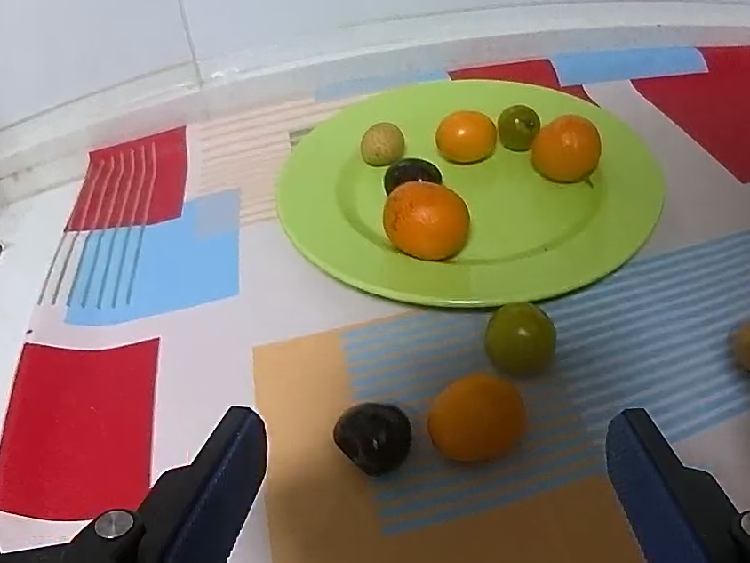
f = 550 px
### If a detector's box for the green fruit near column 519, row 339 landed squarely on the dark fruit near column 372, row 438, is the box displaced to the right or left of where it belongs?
Left.

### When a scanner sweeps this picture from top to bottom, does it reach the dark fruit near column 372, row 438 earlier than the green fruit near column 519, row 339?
No.

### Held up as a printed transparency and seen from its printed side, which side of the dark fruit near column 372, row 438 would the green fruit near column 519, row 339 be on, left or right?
Right.

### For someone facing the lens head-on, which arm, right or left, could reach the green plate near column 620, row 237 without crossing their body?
Left.

